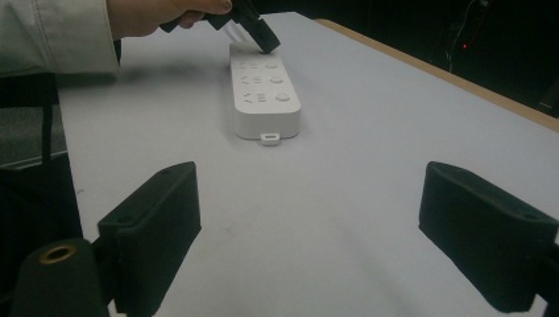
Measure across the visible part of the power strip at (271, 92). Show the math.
Actual size ~ 6.6 cm
Edges: (233, 94), (294, 91)
Size in the image = sqrt((294 - 233)**2 + (94 - 91)**2) = 61 px
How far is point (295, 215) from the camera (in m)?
0.22
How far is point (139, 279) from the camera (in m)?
0.06
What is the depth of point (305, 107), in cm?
35.4
